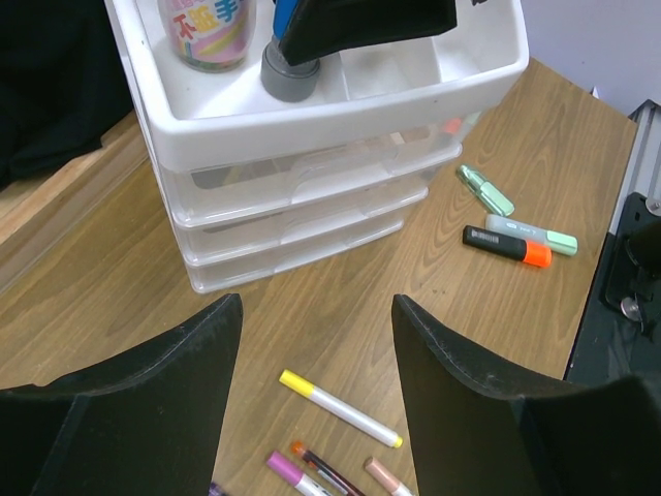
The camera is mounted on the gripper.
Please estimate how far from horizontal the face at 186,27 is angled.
87°

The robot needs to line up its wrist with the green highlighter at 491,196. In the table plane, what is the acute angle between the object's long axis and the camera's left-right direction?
50°

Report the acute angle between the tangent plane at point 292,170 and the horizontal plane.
78°

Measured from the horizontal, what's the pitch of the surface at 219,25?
87°

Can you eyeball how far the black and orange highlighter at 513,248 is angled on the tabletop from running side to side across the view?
12°

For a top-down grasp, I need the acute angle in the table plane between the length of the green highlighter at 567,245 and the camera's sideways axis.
12°

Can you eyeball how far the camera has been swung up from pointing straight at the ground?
28°

